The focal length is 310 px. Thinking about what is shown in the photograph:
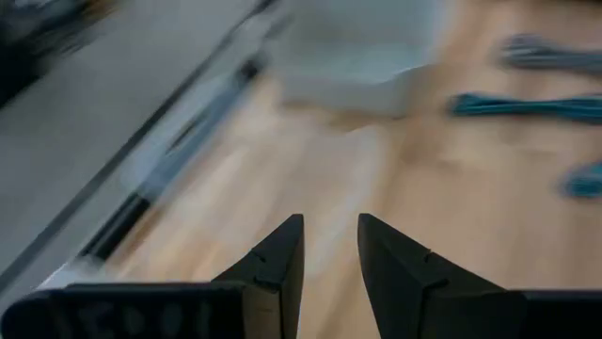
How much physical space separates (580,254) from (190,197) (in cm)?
36.2

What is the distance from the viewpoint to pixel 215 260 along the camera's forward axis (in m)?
0.29

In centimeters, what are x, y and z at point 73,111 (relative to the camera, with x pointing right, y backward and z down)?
(-121.8, -159.9, -32.0)

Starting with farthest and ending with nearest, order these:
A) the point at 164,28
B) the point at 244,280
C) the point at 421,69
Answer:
the point at 164,28 > the point at 421,69 > the point at 244,280

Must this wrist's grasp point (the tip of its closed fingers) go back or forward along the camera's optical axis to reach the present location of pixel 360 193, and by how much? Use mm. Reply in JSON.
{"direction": "forward", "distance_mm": 196}

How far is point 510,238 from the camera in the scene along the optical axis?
0.857ft

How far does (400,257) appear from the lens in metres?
0.07

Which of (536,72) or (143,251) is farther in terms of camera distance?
(536,72)

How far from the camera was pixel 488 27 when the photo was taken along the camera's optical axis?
402 millimetres

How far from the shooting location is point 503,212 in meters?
0.27

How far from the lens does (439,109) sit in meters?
0.35

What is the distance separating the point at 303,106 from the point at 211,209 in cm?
16.6

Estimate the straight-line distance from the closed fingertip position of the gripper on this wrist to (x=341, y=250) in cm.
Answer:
17.8

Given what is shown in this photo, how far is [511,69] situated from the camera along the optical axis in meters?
0.36

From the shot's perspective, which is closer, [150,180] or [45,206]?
[150,180]

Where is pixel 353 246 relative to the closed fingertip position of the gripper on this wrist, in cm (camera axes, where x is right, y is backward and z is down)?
(3.5, -16.9, 4.9)

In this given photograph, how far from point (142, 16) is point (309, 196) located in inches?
77.39

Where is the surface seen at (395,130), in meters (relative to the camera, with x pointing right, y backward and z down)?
(0.103, -0.341, -0.046)

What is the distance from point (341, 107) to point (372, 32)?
12.1cm

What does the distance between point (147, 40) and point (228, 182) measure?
5.998 ft

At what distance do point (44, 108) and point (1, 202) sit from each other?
0.52 m

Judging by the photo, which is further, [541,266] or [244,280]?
[541,266]

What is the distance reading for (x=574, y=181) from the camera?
0.27 m

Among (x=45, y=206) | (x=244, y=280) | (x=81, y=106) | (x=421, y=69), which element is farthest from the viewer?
(x=81, y=106)

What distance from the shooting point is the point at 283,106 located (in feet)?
1.26

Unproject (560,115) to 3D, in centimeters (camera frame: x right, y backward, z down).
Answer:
(26.9, -31.6, -5.9)

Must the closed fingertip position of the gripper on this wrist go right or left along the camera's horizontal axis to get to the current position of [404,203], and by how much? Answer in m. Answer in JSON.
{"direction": "right", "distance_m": 0.087}
